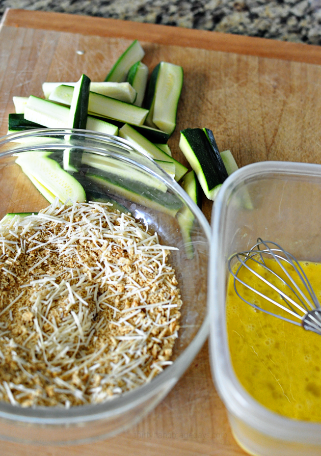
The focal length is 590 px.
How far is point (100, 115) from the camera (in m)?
0.520
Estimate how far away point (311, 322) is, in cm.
42.7
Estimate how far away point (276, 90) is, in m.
0.566
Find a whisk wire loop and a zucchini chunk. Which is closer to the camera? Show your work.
Whisk wire loop: pixel (256, 291), depth ≈ 43.0 cm
Zucchini chunk: pixel (104, 106), depth ≈ 51.7 cm
Depths: 43.0 < 51.7
Closer: whisk wire loop
